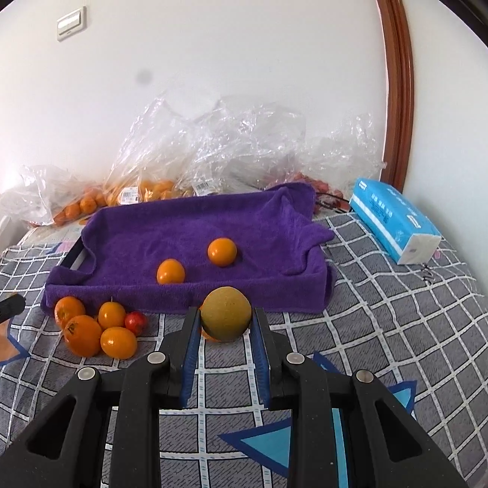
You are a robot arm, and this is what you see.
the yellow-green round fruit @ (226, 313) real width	0.026 meters.
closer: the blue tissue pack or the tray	The blue tissue pack.
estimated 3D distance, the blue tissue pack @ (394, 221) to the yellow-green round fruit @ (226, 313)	0.280 meters.
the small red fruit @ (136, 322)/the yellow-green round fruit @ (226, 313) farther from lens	The small red fruit.
